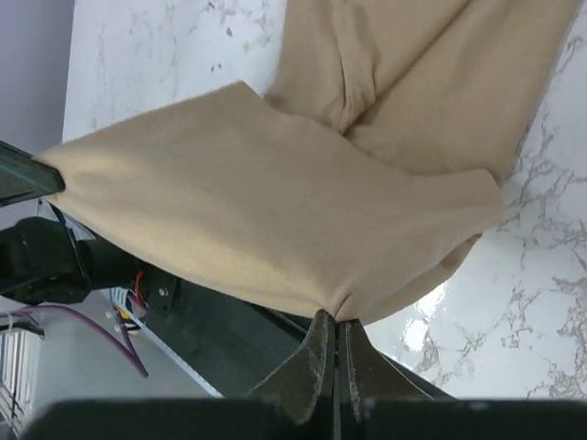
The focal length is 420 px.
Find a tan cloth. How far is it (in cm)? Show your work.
Location: (438, 58)
Endpoints: (43, 160), (511, 160)
Apparent size = 511 − 43 = 468 px
Actual size ≈ 29.0 cm
Distance = focal length × actual size ÷ apparent size = 420 × 29.0 ÷ 468 = 26.0 cm
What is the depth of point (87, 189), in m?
0.239
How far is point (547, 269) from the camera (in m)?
0.273
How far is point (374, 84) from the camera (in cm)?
31.1
